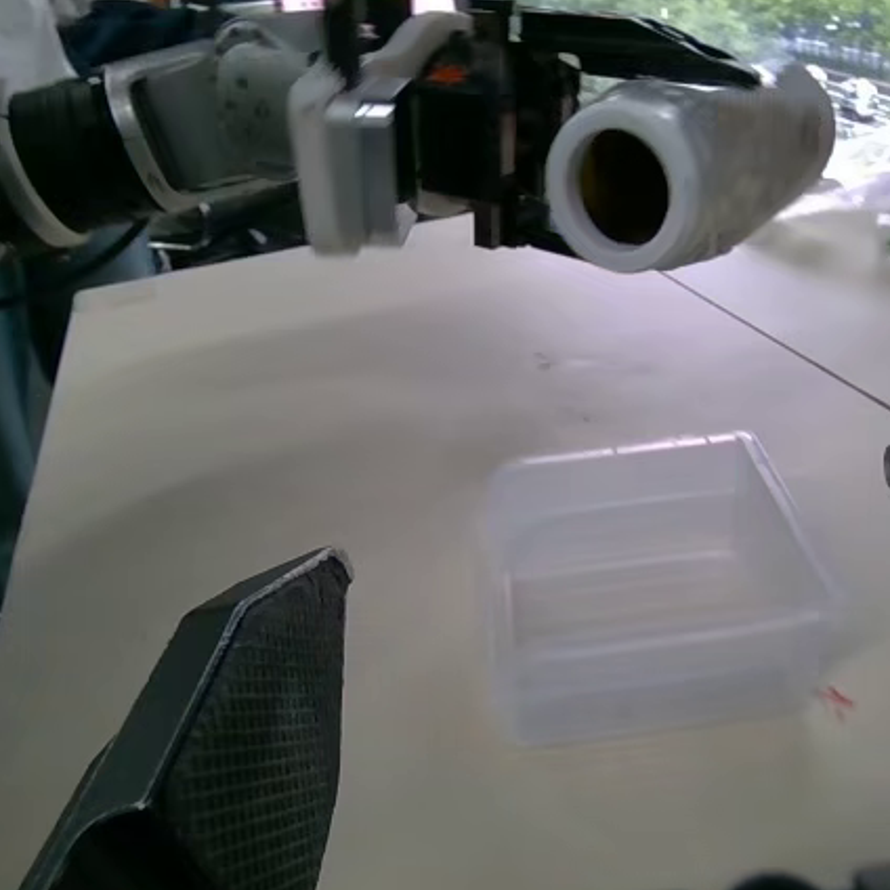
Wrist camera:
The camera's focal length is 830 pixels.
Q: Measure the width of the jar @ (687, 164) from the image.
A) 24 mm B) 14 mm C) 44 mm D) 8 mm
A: C
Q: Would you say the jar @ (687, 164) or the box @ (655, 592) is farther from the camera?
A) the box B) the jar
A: A
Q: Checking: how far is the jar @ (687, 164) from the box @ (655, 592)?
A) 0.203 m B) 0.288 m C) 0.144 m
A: C
